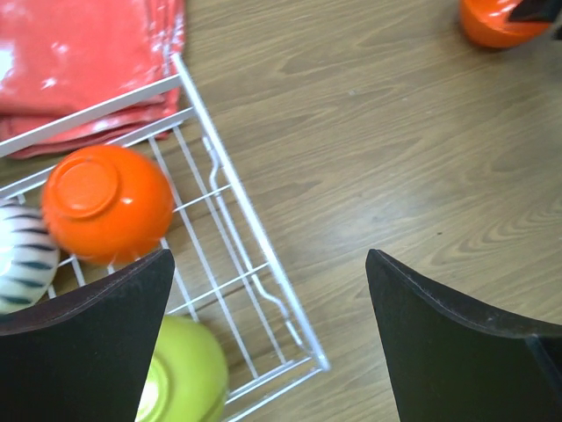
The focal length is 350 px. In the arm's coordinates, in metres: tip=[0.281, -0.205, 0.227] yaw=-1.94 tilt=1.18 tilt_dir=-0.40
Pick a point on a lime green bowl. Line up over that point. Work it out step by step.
Lime green bowl: at (186, 386)
Spot straight below the gripper: (266, 295)
Gap right in the picture: about -0.056 m
Gap up in the picture: about -0.069 m
Picture right, in the arm's axes = (cos(yaw), sin(yaw)) = (cos(-1.94), sin(-1.94)) = (-0.361, -0.933)
Picture up, in the arm's axes = (-sin(yaw), cos(yaw)) = (0.933, -0.361)
Move = gap right * picture right + gap up * picture up = -0.056 * (-0.361, -0.933) + (-0.069) * (0.933, -0.361) = (-0.044, 0.077) m
Target = tip + move = (0.281, -0.205) + (-0.044, 0.077) = (0.237, -0.128) m
Length of the move = sqrt((-0.044)^2 + 0.077^2) = 0.089 m
Lined up already (within 0.02 m)? 0.089 >= 0.02, so no
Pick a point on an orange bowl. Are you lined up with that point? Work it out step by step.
Orange bowl: at (108, 201)
Spot straight below the gripper: (266, 295)
Gap right in the picture: about -0.123 m
Gap up in the picture: about 0.064 m
Picture right, in the arm's axes = (cos(yaw), sin(yaw)) = (cos(-1.94), sin(-1.94)) = (-0.361, -0.933)
Picture up, in the arm's axes = (-sin(yaw), cos(yaw)) = (0.933, -0.361)
Move = gap right * picture right + gap up * picture up = -0.123 * (-0.361, -0.933) + 0.064 * (0.933, -0.361) = (0.104, 0.092) m
Target = tip + move = (0.281, -0.205) + (0.104, 0.092) = (0.385, -0.113) m
Length of the move = sqrt(0.104^2 + 0.092^2) = 0.139 m
Lined up (within 0.02 m)? 0.139 >= 0.02, so no
